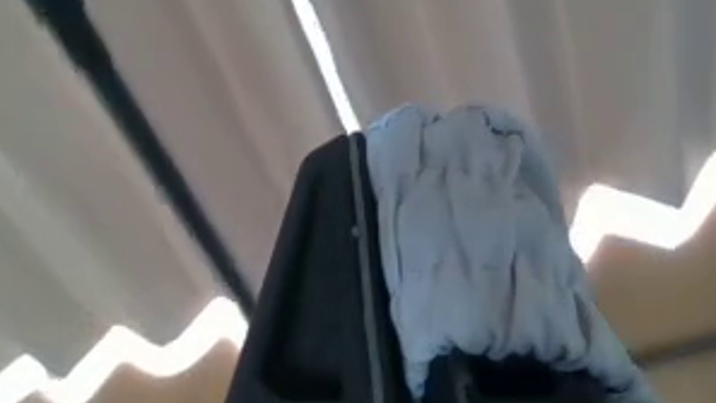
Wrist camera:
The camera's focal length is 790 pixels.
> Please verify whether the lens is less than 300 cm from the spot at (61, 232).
yes
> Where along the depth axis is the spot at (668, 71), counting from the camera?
~100.4 cm
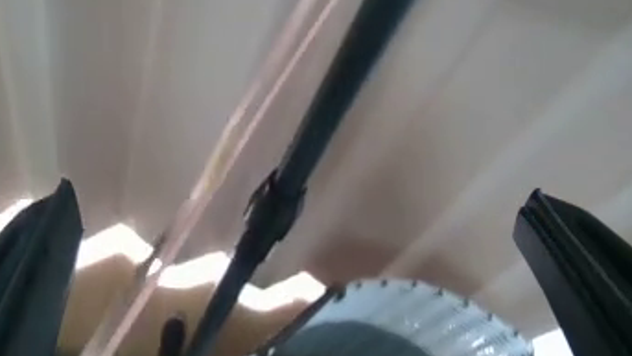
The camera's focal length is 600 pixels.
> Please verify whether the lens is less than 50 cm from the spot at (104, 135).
no
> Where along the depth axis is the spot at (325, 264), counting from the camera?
~108.4 cm
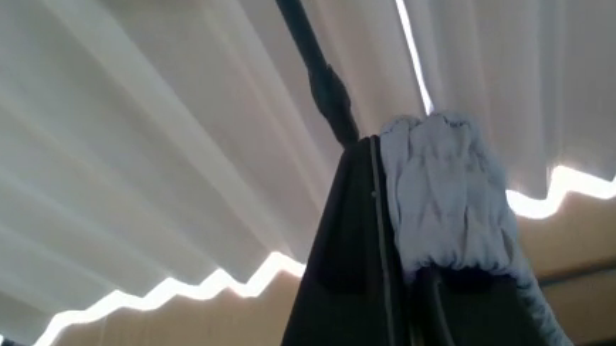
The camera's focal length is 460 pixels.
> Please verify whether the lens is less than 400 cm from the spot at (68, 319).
yes
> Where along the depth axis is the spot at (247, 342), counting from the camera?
~132.1 cm
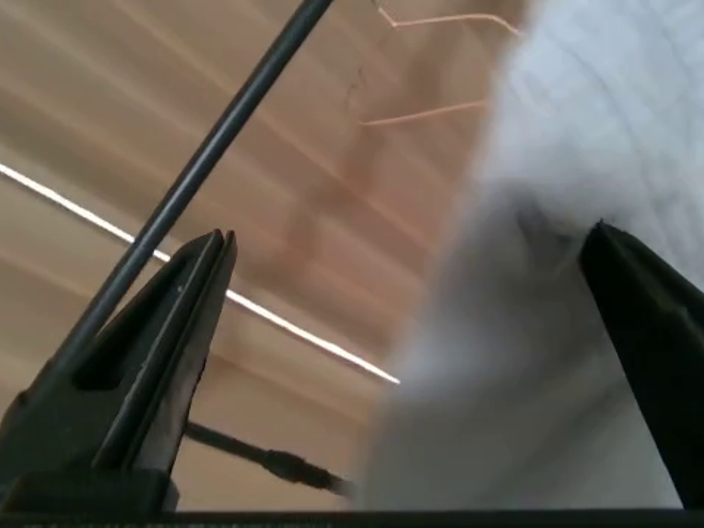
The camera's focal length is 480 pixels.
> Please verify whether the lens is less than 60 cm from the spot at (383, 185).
no
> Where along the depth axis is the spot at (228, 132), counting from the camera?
~46.9 cm
